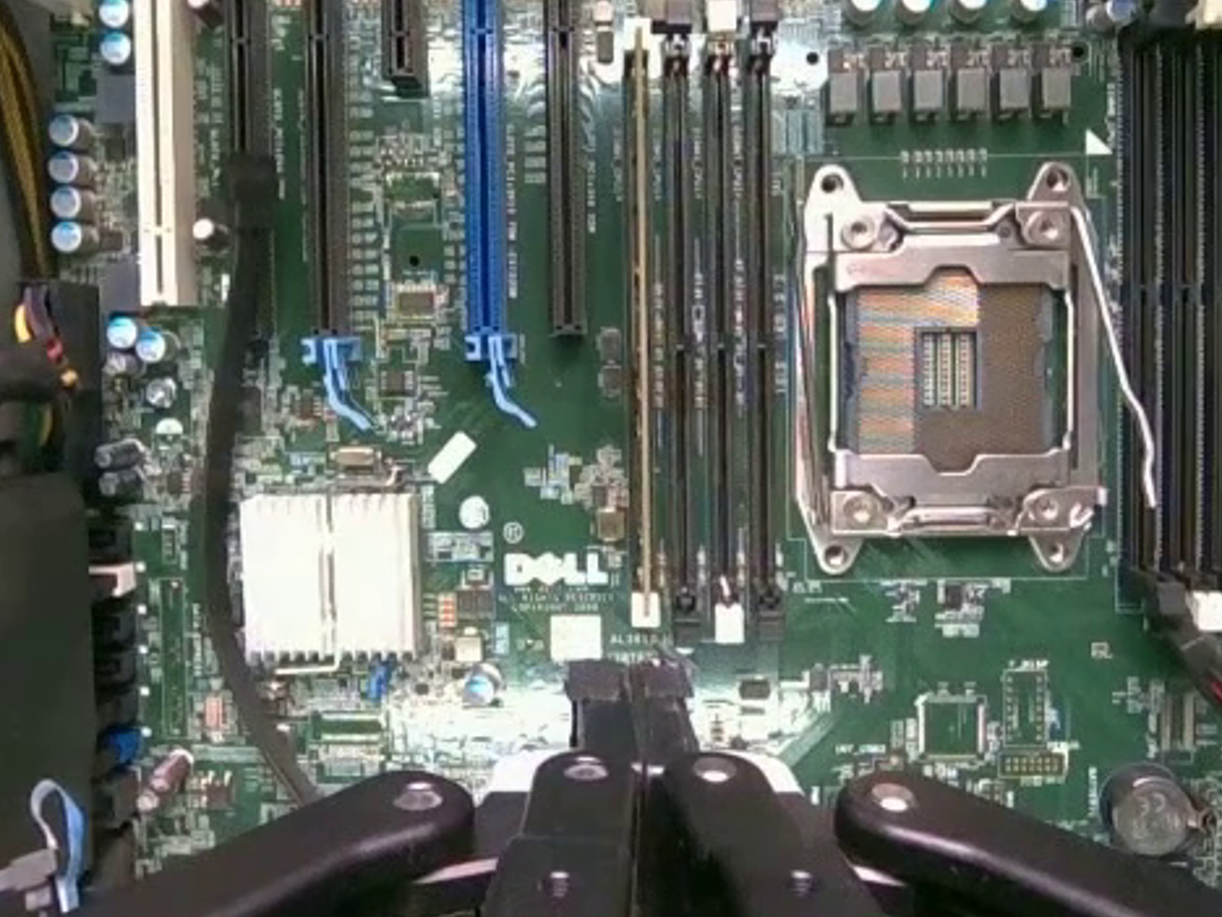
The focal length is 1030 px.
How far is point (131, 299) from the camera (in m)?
0.27
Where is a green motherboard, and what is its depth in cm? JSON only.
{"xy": [583, 466], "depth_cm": 26.7}
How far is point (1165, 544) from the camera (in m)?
0.26
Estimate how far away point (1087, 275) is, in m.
0.26
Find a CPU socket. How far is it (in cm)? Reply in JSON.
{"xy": [949, 317], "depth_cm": 25.9}
